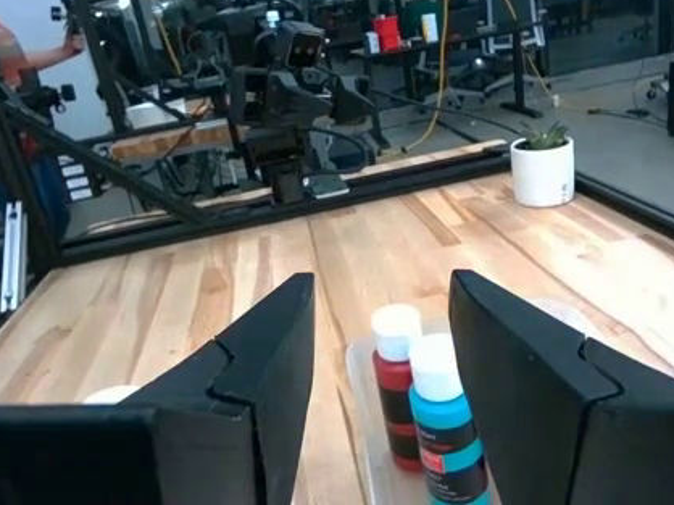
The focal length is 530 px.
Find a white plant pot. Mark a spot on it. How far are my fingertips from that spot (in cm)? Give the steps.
Where the fingertips would meet: at (393, 300), depth ≈ 10.9 cm
White plant pot: at (544, 166), depth ≈ 64.5 cm
Forward = object depth - fingertip depth = 64.5 - 10.9 = 53.6 cm
Right of the fingertips ≈ 23.7 cm
Down from the fingertips ≈ -7.2 cm
Straight-line distance = √(forward² + right² + down²) = √(53.6² + 23.7² + (-7.2)²) = 59.0 cm
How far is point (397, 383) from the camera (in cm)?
29.3
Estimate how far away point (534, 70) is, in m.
4.919
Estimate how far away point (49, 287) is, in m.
0.688
